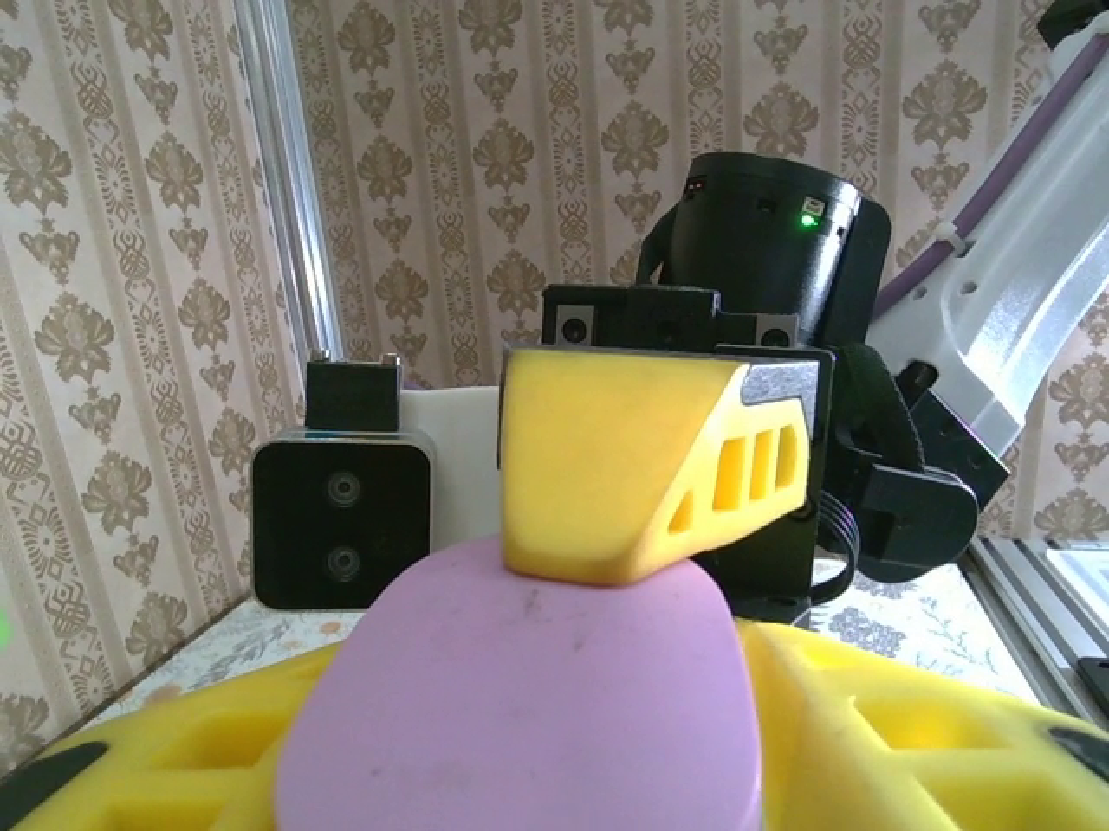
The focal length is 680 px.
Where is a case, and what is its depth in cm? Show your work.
Position in the image: (520, 693)
Edge pixels: (319, 684), (751, 684)
Apparent size = 751 - 319 = 432 px
Physical size ≈ 4.0 cm
Depth = focal length · physical size / apparent size = 680 · 4.0 / 432 = 6.3 cm
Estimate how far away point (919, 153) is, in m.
0.622
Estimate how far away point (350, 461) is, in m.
0.156
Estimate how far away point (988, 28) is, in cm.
58.5
